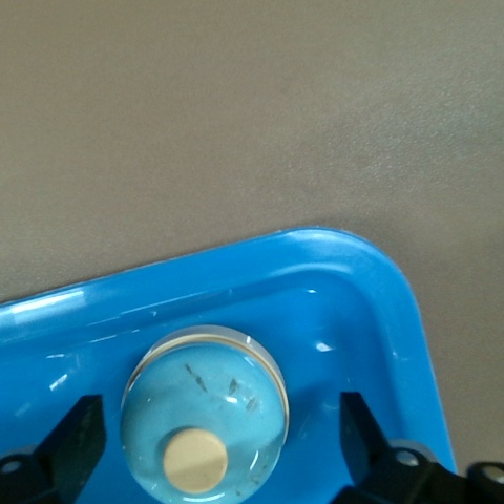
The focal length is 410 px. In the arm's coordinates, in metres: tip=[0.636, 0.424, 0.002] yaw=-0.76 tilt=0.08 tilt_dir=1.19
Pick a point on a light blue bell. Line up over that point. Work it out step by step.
Light blue bell: at (209, 414)
Spot straight below the gripper: (221, 401)
Gap right in the picture ≈ 0.000 m
Gap up in the picture ≈ 0.011 m (measured in the arm's xy plane; from this camera angle, the point appears below the landing spot)
Picture right, in the arm's axes = (cos(yaw), sin(yaw)) = (cos(-0.76), sin(-0.76)) = (0.725, -0.689)
Picture up, in the arm's axes = (-sin(yaw), cos(yaw)) = (0.689, 0.725)
Move = gap right * picture right + gap up * picture up = 0.000 * (0.725, -0.689) + 0.011 * (0.689, 0.725) = (0.008, 0.008) m
Target = tip + move = (0.636, 0.424) + (0.008, 0.008) = (0.644, 0.432) m
Length of the move = sqrt(0.008^2 + 0.008^2) = 0.011 m
Lined up before moving (within 0.02 m)? 0.011 < 0.02, so yes
